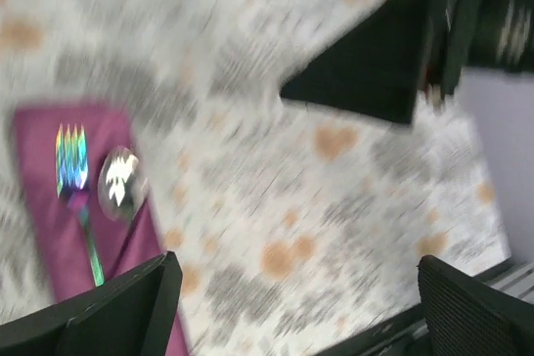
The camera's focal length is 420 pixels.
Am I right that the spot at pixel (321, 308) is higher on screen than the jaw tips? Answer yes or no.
No.

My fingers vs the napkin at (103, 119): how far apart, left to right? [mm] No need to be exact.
Left 168 mm.

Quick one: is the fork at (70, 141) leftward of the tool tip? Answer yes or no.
Yes.

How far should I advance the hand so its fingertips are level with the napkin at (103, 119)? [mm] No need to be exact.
Approximately 205 mm.

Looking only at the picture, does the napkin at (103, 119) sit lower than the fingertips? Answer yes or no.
No.

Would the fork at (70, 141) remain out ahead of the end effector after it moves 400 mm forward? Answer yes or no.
No.

